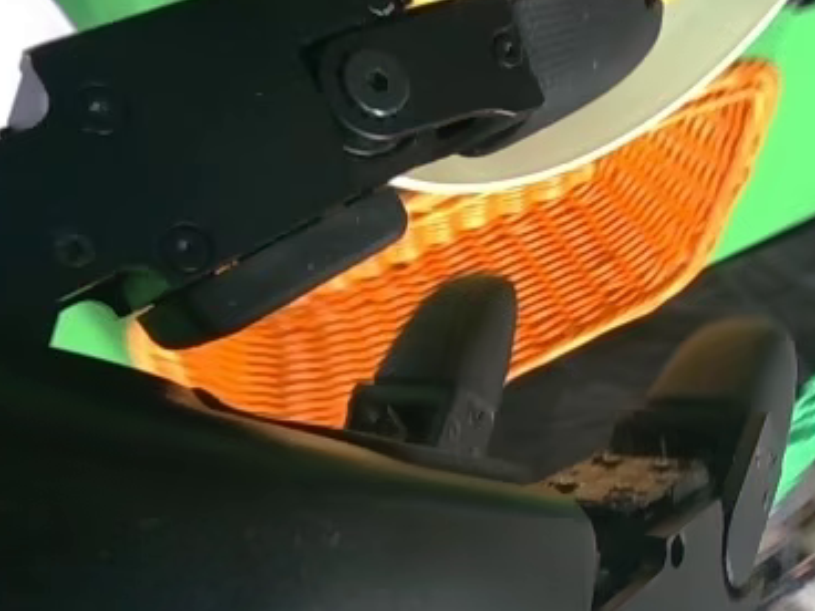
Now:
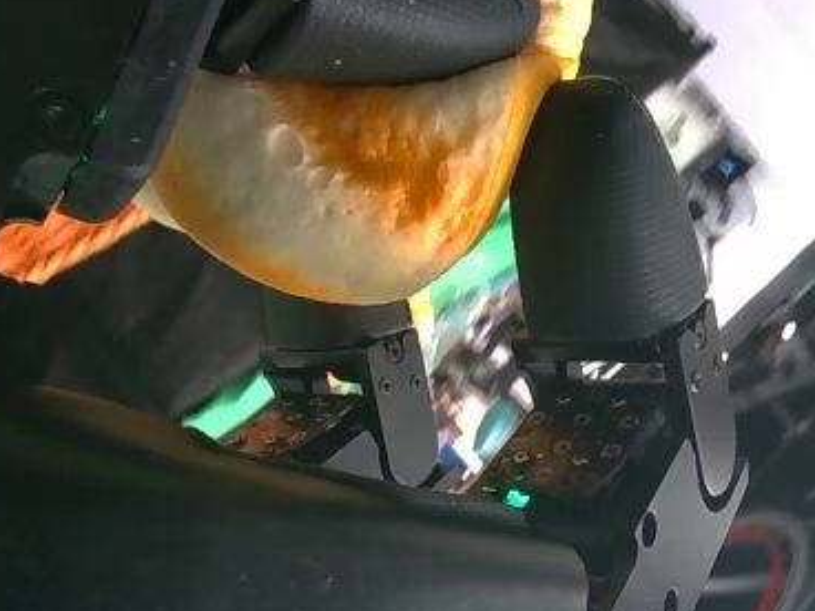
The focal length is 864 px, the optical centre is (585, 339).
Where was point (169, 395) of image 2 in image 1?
hidden
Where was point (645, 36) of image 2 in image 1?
out of view
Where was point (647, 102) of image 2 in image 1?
out of view
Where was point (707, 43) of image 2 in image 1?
out of view
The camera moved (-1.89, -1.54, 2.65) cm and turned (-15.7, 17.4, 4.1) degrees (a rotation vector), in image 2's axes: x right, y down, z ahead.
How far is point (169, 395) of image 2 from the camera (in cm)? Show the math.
Same point in image 1: hidden, so can't triangulate
Depth: about 78.4 cm
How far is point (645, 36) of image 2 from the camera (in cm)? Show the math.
Same point in image 1: out of view, so can't triangulate
Depth: about 112.3 cm
